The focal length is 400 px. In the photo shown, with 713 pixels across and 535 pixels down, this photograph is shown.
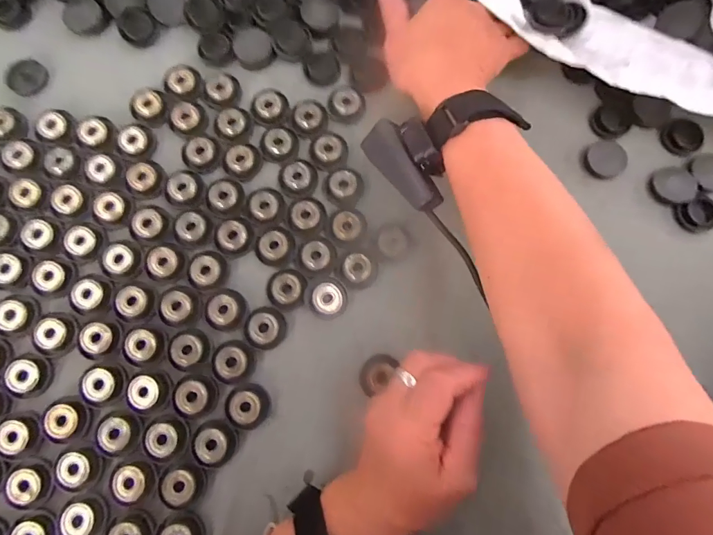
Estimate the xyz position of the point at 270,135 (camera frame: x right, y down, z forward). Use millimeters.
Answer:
(-71, -109, 337)

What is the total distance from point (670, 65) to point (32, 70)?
53.0cm

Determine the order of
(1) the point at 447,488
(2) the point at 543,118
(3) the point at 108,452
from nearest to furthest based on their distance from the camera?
(1) the point at 447,488
(3) the point at 108,452
(2) the point at 543,118

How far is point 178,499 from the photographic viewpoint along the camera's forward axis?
0.930ft

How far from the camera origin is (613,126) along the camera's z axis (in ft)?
1.116

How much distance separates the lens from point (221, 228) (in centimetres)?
32.2

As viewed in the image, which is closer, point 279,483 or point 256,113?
point 279,483

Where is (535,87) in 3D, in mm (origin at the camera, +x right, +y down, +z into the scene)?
(152, -152, 340)

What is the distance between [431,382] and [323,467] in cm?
12.2

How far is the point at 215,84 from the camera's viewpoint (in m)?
0.346

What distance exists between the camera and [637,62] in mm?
320

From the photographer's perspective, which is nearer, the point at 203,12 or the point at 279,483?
the point at 279,483

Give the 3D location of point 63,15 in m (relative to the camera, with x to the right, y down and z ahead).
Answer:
(-0.257, -0.221, 0.360)

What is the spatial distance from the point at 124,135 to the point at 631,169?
42.3 centimetres

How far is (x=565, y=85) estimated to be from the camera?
0.344 m

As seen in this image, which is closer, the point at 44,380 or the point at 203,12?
the point at 44,380

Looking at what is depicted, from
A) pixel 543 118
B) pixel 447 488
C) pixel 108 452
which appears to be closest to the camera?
pixel 447 488

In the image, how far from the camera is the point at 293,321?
1.023 feet

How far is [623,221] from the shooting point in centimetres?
33.0

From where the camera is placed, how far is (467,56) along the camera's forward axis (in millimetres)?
299

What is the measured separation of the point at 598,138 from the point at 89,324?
43.6 centimetres

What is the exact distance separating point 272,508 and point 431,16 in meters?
0.381

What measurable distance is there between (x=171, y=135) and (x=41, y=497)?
0.286 metres
